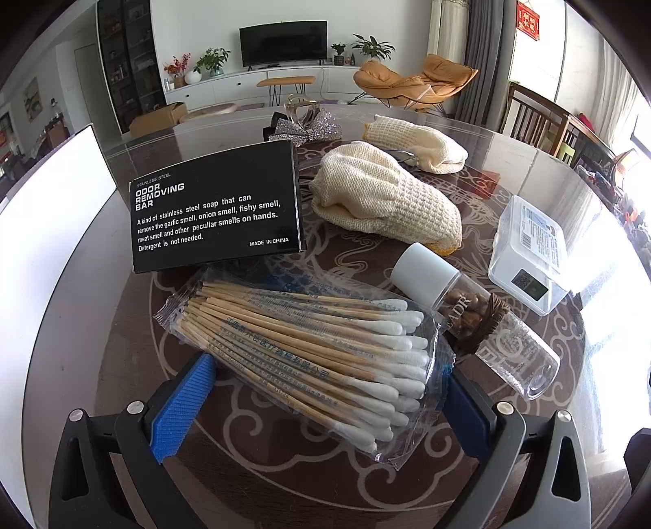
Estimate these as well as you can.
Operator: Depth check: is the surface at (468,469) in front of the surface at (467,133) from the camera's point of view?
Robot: yes
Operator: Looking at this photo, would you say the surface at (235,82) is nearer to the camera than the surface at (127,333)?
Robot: no
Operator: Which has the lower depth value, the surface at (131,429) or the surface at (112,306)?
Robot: the surface at (131,429)
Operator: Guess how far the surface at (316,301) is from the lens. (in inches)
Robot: 4.2 inches
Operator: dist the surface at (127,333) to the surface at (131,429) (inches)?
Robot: 3.7 inches
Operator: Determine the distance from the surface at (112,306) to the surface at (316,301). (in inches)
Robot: 5.7 inches
